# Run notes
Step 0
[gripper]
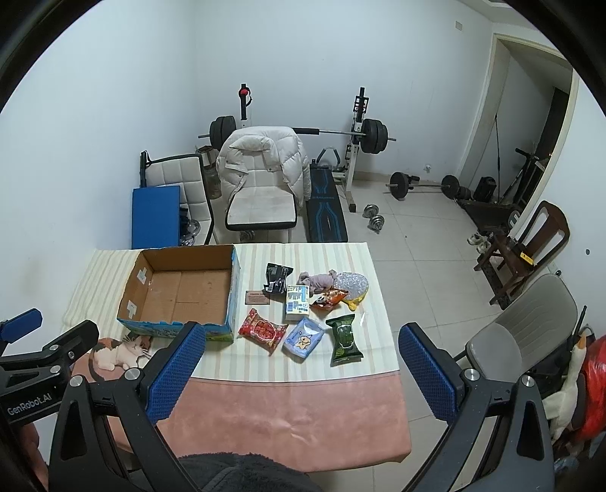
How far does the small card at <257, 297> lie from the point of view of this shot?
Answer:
0.662 m
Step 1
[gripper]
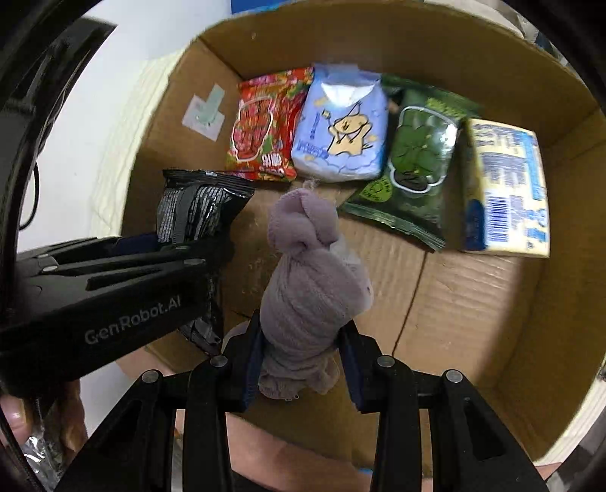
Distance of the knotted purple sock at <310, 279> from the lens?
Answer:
0.096 m
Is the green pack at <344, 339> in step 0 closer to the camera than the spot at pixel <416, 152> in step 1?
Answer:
no
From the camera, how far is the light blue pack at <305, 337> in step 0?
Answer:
0.564 m
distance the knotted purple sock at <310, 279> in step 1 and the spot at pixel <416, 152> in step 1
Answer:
0.105 m
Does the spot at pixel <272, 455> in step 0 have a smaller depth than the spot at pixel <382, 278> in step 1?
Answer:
no
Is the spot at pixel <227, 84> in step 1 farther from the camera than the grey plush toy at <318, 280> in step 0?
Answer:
no
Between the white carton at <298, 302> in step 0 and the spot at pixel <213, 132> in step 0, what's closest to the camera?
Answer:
the white carton at <298, 302> in step 0
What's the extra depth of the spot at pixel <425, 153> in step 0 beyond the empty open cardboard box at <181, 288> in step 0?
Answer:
1.506 m
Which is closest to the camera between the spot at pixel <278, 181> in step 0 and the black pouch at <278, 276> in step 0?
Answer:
the black pouch at <278, 276> in step 0
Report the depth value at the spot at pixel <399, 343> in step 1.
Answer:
0.169 m
